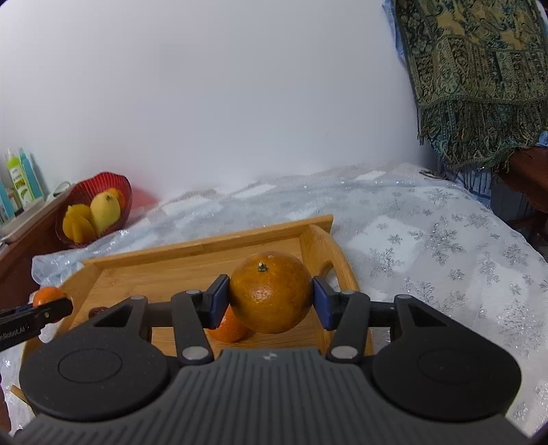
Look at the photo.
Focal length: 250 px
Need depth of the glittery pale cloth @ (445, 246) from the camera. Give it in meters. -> 0.239 m
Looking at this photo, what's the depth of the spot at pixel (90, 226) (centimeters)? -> 42.9 cm
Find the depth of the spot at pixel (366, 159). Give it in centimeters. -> 58.7 cm
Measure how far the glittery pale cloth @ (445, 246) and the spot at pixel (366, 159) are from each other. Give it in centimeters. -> 39.3 cm
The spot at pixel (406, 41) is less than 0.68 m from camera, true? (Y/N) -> Y
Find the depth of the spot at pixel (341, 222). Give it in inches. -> 12.9 in
